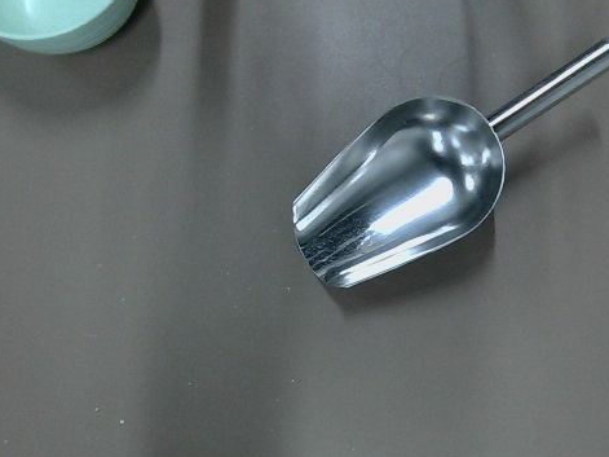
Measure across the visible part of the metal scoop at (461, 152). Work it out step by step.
Physical size ≈ 8.1 cm
Opposite edges: (434, 97), (490, 210)
Size in pixels = √((490 - 434)² + (210 - 97)²) = 126 px
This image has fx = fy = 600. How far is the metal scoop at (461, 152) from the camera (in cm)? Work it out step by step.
Distance from the camera = focal length × physical size / size in pixels = 600 × 8.1 / 126 = 38.6 cm
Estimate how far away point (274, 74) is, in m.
0.434
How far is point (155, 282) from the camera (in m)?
0.415
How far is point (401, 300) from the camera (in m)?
0.410
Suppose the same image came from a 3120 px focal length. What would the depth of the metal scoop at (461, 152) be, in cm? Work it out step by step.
Distance from the camera = focal length × physical size / size in pixels = 3120 × 8.1 / 126 = 200.6 cm
